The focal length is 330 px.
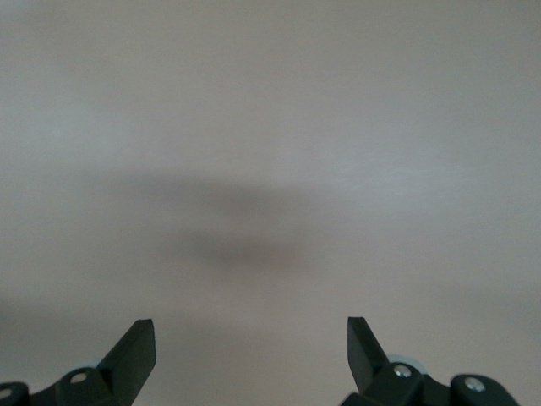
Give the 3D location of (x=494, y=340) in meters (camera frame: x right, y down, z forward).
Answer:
(0.264, 0.161, 0.384)

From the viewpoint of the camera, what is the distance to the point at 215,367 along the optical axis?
1.436 ft

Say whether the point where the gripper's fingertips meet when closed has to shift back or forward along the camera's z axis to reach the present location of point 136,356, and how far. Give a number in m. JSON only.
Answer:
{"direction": "back", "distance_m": 0.034}

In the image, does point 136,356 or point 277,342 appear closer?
point 136,356

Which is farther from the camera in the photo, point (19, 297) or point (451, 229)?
point (19, 297)

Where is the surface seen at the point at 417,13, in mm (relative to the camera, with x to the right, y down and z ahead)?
(165, -218, 370)

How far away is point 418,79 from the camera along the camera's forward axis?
375 millimetres

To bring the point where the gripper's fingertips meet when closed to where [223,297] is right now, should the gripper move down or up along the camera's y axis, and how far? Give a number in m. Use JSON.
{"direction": "down", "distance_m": 0.062}

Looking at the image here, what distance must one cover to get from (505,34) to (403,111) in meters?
0.133

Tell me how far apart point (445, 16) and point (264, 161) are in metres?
0.264

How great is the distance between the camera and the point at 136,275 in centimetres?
44.3

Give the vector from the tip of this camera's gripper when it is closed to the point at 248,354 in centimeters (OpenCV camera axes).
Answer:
(-2.1, 13.9, 26.6)

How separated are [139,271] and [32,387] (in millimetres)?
256

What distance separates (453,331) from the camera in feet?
1.281

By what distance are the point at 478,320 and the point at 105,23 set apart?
598mm

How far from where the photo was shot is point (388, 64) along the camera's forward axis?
0.379 meters

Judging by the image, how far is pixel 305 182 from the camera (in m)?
0.403

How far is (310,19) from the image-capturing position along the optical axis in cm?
38.7

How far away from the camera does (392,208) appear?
0.391 m

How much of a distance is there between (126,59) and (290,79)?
0.217 metres

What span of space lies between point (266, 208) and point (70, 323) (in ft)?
1.086

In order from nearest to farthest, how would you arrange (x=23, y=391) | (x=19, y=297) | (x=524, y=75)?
(x=23, y=391) → (x=524, y=75) → (x=19, y=297)

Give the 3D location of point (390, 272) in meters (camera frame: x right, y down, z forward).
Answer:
(0.143, 0.083, 0.397)

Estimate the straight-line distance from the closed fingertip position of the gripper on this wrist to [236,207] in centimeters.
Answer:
26.2

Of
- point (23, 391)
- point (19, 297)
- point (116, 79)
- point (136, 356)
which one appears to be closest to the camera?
point (23, 391)

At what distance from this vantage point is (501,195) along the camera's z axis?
37.2 cm

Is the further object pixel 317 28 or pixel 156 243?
pixel 156 243
